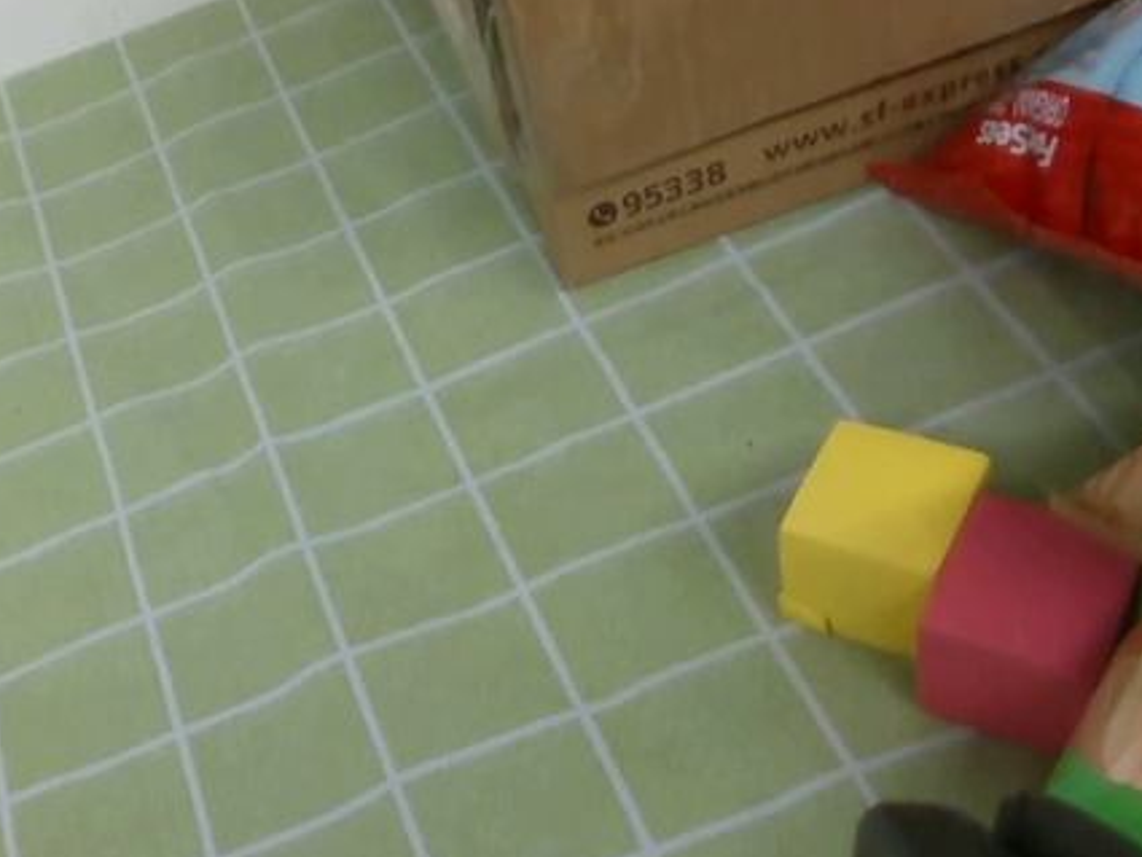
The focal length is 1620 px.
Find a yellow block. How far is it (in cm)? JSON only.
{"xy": [874, 533], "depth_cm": 36.1}
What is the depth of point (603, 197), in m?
0.456
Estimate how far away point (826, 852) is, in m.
0.356
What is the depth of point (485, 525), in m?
0.439
